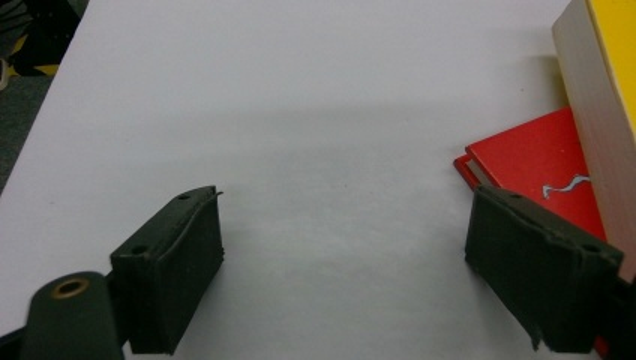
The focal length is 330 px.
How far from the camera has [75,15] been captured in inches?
43.26

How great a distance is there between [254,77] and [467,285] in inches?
4.50

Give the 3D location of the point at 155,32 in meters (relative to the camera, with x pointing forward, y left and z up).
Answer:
(0.158, 0.080, 0.072)

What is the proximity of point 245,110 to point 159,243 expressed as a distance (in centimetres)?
8.1

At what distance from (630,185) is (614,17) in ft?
0.212

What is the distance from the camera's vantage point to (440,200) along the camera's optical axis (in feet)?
0.363

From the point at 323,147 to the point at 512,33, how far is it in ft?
0.372

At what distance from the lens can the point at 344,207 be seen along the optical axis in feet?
0.360

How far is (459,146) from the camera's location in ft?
0.400

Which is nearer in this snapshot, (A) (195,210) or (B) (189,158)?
(A) (195,210)

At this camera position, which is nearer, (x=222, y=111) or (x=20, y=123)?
(x=222, y=111)

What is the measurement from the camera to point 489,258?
0.079 m

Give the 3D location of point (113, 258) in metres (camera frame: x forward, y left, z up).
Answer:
(0.058, 0.037, -0.014)

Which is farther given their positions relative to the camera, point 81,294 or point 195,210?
point 195,210

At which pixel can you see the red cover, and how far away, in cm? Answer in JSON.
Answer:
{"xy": [531, 158], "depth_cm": 10.4}

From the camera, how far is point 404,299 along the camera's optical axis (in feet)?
0.310

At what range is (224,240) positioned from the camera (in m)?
0.104

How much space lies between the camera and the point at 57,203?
11.1 cm
